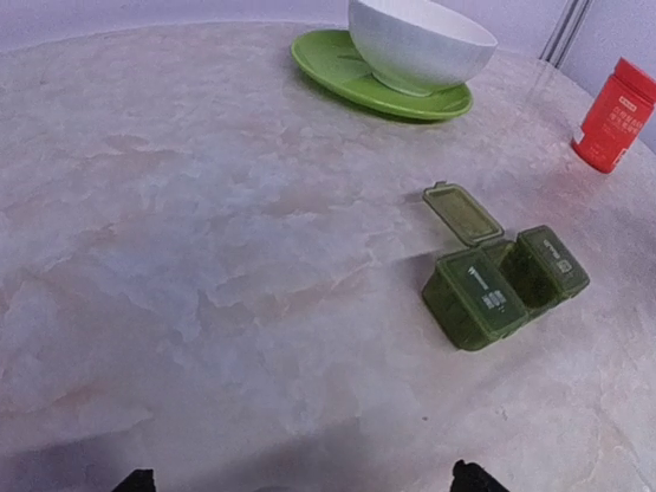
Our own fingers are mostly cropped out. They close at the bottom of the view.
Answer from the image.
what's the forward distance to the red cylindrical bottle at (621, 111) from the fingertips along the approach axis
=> 24.6 cm
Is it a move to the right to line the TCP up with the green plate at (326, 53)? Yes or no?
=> Yes
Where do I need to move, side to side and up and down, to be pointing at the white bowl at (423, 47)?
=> 8.2 cm to the right; 12.3 cm up
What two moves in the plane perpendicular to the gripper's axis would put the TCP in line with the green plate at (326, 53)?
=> 2.2 cm to the right; 12.2 cm up
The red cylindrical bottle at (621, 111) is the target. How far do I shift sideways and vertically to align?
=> 28.4 cm to the right; 10.5 cm up
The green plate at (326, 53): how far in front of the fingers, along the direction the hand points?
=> 29.8 cm
